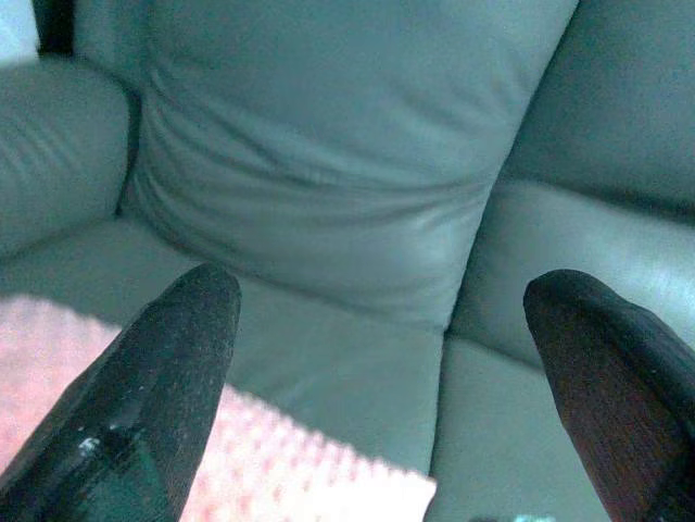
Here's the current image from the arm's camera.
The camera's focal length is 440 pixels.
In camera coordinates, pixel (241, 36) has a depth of 51.5 cm.
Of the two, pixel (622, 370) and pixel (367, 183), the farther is pixel (367, 183).
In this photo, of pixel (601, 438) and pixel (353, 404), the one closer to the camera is pixel (601, 438).
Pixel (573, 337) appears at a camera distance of 8.3 cm.
